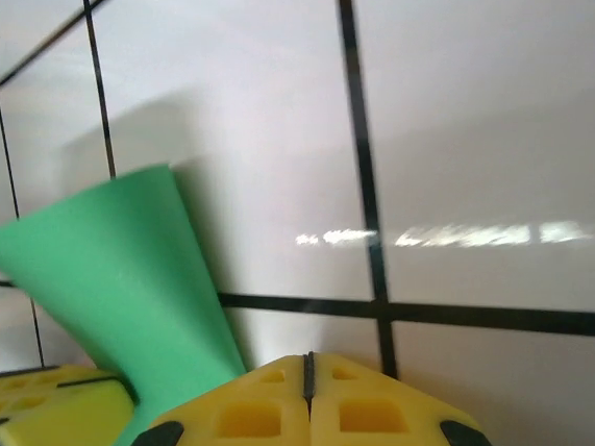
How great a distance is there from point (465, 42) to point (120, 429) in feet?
0.526

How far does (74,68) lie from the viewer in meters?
0.153

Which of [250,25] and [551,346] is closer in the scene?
[551,346]

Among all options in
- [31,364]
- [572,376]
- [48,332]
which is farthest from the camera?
[31,364]

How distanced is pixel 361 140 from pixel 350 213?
0.60 inches

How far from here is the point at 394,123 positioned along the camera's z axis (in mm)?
79

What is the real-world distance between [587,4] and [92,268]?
120 millimetres

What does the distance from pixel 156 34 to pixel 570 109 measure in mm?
109

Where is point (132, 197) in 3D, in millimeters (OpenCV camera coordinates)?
(-43, -7, 107)

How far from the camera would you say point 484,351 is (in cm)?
7.4

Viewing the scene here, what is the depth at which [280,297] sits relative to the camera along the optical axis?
103 mm

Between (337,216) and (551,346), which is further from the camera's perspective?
(337,216)

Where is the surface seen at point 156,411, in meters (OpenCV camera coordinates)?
(-0.050, 0.067, 0.146)

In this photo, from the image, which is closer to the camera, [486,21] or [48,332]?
[486,21]

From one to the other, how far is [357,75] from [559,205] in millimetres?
44

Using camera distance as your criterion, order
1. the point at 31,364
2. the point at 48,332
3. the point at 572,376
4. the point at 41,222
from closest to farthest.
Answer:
the point at 572,376
the point at 41,222
the point at 48,332
the point at 31,364

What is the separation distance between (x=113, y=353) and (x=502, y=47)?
0.471 ft

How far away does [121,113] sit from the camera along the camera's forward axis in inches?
5.40

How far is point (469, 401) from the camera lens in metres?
0.077

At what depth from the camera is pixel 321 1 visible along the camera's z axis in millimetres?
86

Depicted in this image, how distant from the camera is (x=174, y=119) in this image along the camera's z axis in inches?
4.75

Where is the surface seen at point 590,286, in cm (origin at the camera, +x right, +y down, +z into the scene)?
(4.5, 1.0, 6.3)

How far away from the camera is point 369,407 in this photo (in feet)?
0.230
